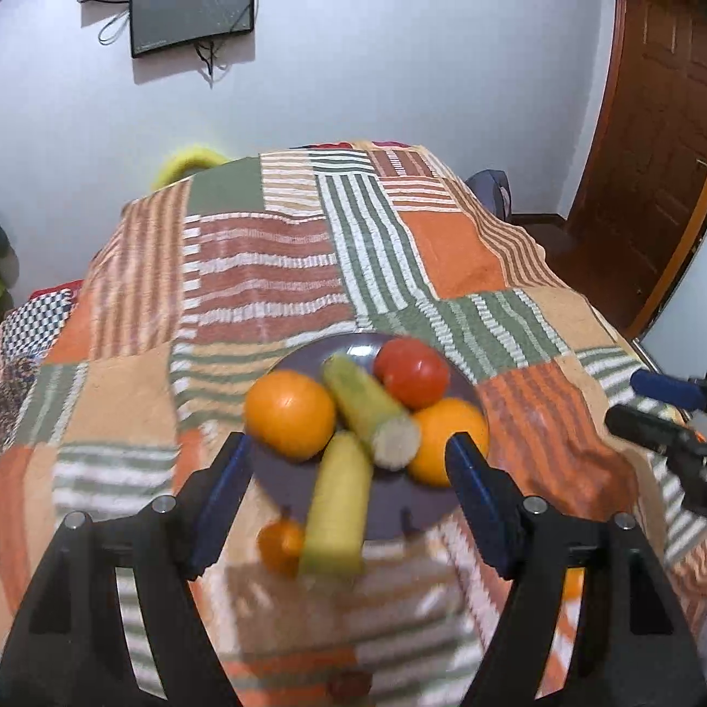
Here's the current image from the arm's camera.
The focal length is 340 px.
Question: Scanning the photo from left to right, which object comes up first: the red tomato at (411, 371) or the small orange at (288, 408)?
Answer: The small orange.

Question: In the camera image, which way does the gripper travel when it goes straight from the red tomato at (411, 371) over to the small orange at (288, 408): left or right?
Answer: Left.

